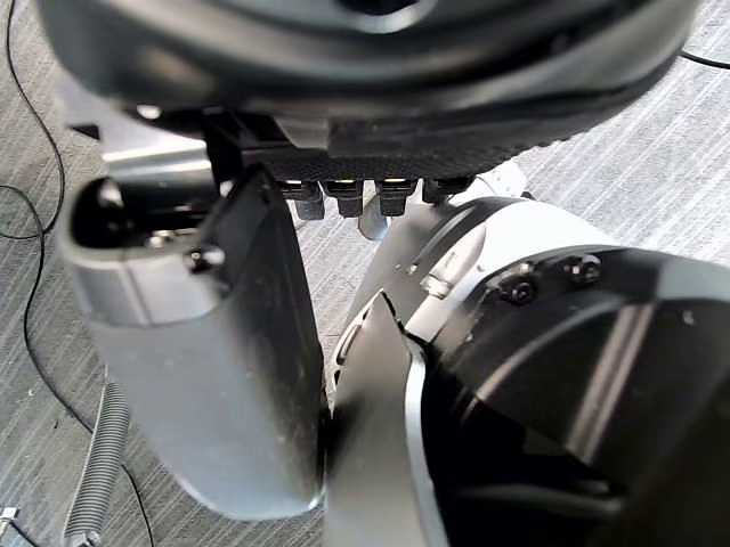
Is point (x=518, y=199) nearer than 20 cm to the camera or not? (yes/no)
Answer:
Yes
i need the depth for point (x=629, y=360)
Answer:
Around 6.2 cm
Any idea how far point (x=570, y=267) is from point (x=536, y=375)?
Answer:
Around 2.9 cm
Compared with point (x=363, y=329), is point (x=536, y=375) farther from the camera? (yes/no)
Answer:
No
